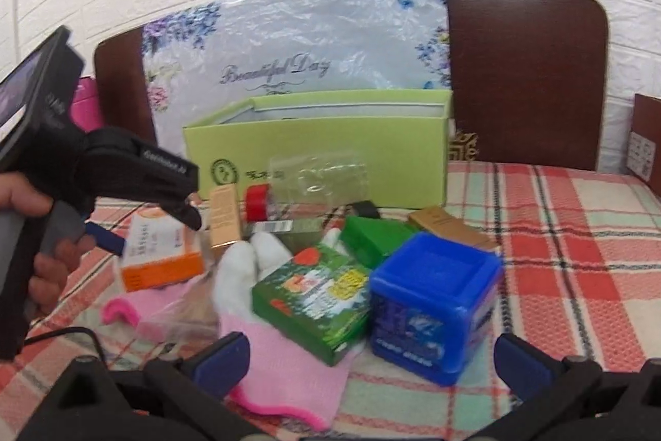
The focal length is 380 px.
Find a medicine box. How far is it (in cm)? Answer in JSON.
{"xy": [433, 293], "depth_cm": 16.9}
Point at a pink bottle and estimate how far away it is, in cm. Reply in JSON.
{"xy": [85, 111], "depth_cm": 51.3}
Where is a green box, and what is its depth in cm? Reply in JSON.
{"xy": [399, 130], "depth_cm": 31.9}
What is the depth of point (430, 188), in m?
0.342
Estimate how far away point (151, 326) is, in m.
0.213
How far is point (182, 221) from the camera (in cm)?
25.7
